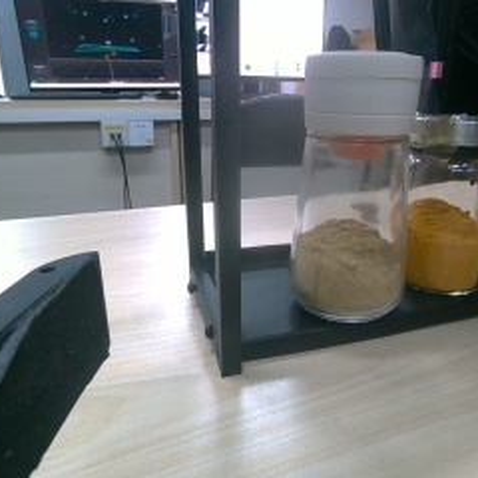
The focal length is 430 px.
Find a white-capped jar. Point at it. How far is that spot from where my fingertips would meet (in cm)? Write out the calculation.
Where the fingertips would meet: pixel (302, 269), depth ≈ 11.4 cm
White-capped jar: pixel (363, 84), depth ≈ 22.7 cm
Ahead = object depth − fingertip depth = 22.7 − 11.4 = 11.3 cm
Right of the fingertips ≈ 4.2 cm
Down from the fingertips ≈ -8.9 cm
Total distance = √(ahead² + right² + down²) = √(11.3² + 4.2² + (-8.9)²) = 15.0 cm
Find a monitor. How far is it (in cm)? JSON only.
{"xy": [80, 46], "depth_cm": 169.5}
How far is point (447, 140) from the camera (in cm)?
30.3
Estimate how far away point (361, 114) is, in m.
0.233
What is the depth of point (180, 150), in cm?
162.4
